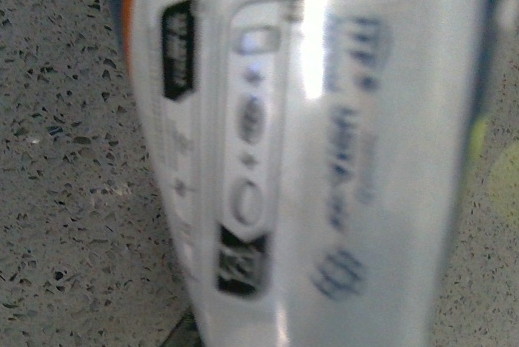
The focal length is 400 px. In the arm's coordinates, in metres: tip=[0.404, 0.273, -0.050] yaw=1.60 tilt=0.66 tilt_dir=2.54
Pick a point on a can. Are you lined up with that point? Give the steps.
Can: at (293, 205)
Where the gripper would land if it went straight down: (192, 286)
Offset right in the image ≈ -0.019 m (measured parallel to the ground, though from here the point appears right of the landing spot)
Offset up in the image ≈ 0.025 m
Image right, in the arm's axes = (cos(yaw), sin(yaw)) = (cos(1.60), sin(1.60)) = (-0.029, 1.000)
Image up, in the arm's axes = (-sin(yaw), cos(yaw)) = (-1.000, -0.029)
Move = offset right · image right + offset up · image up = -0.019 · (-0.029, 1.000) + 0.025 · (-1.000, -0.029) = (-0.024, -0.020) m
Target = tip + move = (0.404, 0.273) + (-0.024, -0.020) = (0.380, 0.253) m
Distance to move = √((-0.024)² + (-0.020)²) = 0.031 m
Lined up (within 0.02 m)? 0.031 ≥ 0.02, so no
